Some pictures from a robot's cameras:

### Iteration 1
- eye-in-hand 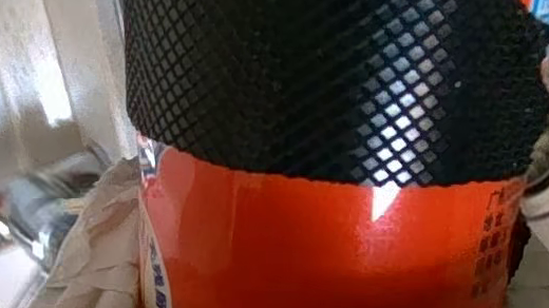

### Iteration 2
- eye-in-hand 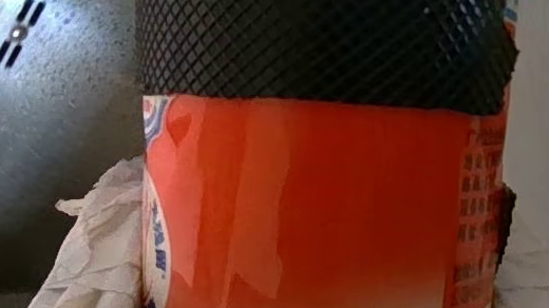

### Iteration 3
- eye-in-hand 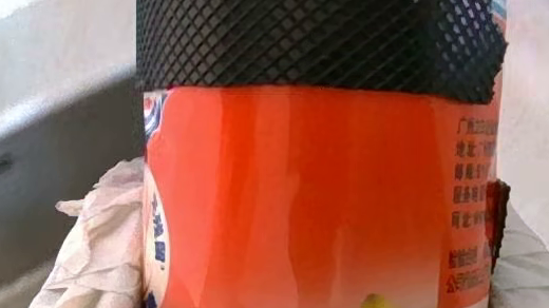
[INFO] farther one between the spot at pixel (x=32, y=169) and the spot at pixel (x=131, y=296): spot at pixel (x=32, y=169)
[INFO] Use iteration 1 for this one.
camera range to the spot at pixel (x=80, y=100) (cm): 46.0
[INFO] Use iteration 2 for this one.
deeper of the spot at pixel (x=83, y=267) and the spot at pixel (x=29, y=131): spot at pixel (x=29, y=131)
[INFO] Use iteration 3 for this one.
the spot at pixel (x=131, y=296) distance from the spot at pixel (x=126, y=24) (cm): 45.6
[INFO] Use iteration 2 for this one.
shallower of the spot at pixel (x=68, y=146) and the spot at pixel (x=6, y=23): spot at pixel (x=6, y=23)
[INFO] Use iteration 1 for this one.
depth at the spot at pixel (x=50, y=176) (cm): 43.9
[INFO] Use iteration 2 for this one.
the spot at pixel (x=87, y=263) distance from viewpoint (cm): 10.4
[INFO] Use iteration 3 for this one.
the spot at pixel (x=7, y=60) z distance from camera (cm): 50.5
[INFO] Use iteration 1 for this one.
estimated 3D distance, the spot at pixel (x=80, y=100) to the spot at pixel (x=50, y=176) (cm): 5.7
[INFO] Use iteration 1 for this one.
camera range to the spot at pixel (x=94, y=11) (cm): 40.5
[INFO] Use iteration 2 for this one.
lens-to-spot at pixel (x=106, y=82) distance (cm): 48.6
